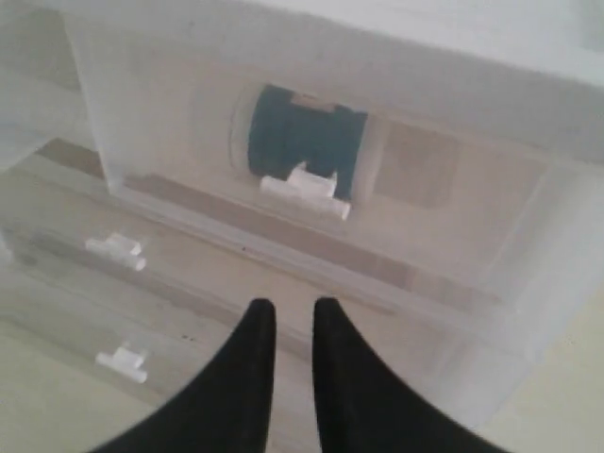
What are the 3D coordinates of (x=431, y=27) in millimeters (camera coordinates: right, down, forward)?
(31, -43, 113)

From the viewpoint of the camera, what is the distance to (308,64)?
0.12 m

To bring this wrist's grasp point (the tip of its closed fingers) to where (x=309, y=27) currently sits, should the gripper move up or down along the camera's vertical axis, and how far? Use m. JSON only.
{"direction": "up", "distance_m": 0.075}

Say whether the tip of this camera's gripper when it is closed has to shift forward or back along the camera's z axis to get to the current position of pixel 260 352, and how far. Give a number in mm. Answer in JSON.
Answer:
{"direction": "back", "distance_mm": 31}

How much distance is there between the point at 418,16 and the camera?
4.60 inches

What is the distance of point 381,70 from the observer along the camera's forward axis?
0.11 meters

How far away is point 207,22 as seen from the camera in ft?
0.41

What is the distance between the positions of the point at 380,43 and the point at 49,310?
0.934ft

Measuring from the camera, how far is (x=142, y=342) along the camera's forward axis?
0.29 metres

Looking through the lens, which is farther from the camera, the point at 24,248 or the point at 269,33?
the point at 24,248

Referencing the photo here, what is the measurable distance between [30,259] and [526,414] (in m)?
0.34

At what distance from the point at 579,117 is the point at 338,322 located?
69mm

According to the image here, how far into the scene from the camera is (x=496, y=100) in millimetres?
107

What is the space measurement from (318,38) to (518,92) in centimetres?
4.8

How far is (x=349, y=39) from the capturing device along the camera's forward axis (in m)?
0.11

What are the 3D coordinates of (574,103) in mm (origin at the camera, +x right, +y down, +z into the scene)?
(59, -22, 101)

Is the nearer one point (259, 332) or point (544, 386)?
point (259, 332)

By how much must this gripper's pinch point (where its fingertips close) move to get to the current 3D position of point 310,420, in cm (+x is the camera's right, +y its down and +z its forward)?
(0.6, 8.8, 14.2)

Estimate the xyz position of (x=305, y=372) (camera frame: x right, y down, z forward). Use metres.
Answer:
(0.003, 0.100, 0.282)

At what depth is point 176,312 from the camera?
1.003 feet

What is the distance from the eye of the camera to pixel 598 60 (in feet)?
0.35

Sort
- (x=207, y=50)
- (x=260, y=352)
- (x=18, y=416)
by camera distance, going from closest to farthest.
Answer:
(x=260, y=352) < (x=207, y=50) < (x=18, y=416)

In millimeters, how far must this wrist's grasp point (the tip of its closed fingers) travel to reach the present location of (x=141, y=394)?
191

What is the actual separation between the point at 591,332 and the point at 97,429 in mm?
323

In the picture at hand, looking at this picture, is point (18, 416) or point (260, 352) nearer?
point (260, 352)

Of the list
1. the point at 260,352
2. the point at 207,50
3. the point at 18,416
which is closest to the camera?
the point at 260,352

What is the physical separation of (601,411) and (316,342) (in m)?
0.27
